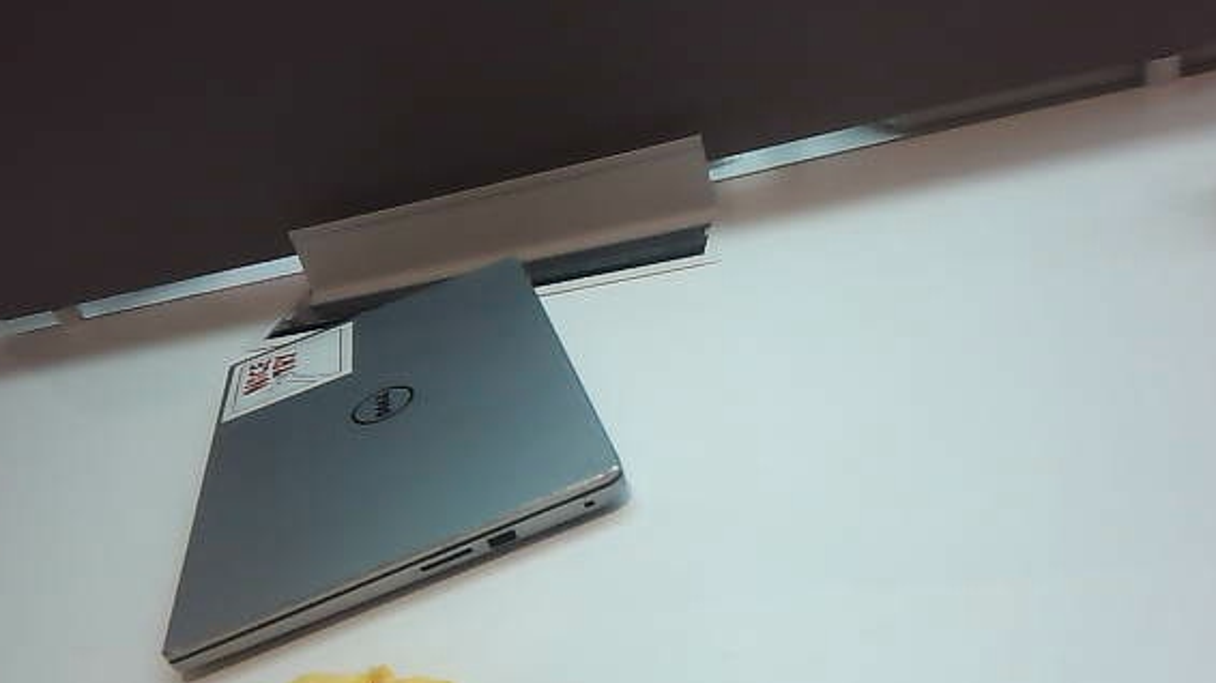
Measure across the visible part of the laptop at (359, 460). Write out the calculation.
True span ≈ 22.4 cm
Endpoints: (194, 525), (574, 376)
Apparent span = √((574 - 194)² + (525 - 376)²) = 408 px
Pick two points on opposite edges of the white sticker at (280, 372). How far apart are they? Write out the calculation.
True span ≈ 9.4 cm
Endpoints: (227, 392), (354, 345)
Apparent span = √((354 - 227)² + (392 - 345)²) = 135 px
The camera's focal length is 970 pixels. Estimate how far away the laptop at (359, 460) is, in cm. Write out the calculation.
Distance = focal length · true span / apparent span = 970 · 22.4 / 408 = 53.3 cm
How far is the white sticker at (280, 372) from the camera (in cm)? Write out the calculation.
Distance = focal length · true span / apparent span = 970 · 9.4 / 135 = 67.5 cm
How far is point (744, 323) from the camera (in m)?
0.58
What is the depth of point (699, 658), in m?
0.38
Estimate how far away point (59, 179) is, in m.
0.88
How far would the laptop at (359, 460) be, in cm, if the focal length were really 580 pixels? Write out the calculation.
Distance = focal length · true span / apparent span = 580 · 22.4 / 408 = 31.8 cm
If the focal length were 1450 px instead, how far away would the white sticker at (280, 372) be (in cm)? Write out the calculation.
Distance = focal length · true span / apparent span = 1450 · 9.4 / 135 = 101.0 cm
